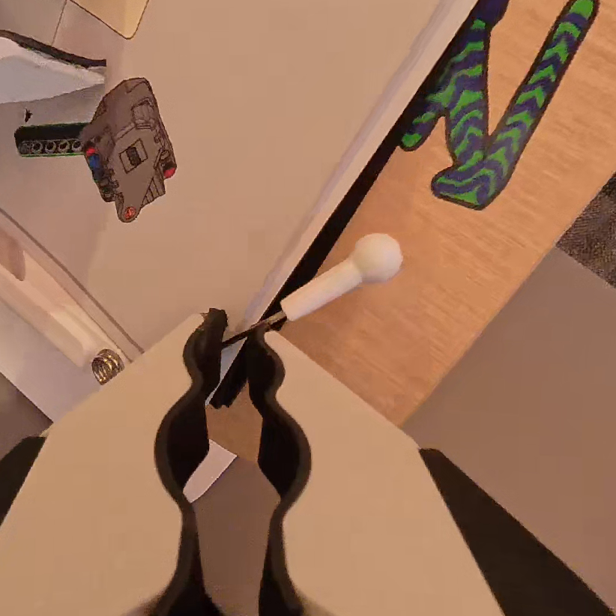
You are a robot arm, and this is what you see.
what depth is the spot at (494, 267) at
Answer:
14.3 centimeters
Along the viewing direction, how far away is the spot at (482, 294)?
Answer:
14.5 centimeters
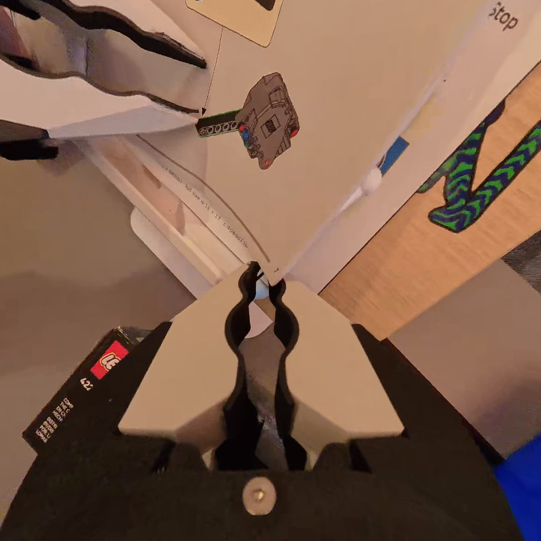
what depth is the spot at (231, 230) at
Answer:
15.8 centimeters
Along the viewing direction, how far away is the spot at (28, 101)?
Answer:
11.6 centimeters
